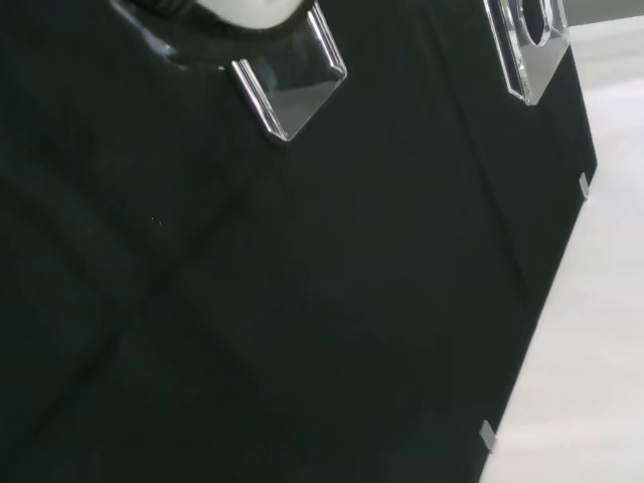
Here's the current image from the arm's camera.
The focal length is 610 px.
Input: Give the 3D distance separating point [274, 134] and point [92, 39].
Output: It's about 0.144m.
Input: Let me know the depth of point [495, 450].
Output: Maybe 0.733m.
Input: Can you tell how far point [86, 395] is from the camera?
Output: 0.340m.
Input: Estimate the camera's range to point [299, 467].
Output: Depth: 0.476m.
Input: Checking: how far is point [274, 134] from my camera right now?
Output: Maybe 0.444m.
